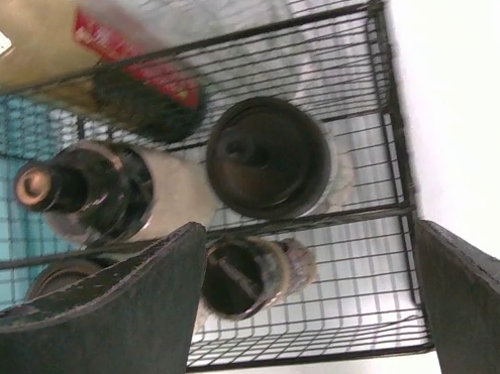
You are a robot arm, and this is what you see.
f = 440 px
**Treating the image as a 2D array with row 0 at the bottom, is the wider black-capped jar at [269, 158] in a higher-numbered row than the small dark-lidded jar at [248, 275]?**
Yes.

**A scan reads the image's pixels row by row starting from the top. Which does it reach first, the small dark-lidded jar at [248, 275] or the wider black-capped jar at [269, 158]?**
The wider black-capped jar.

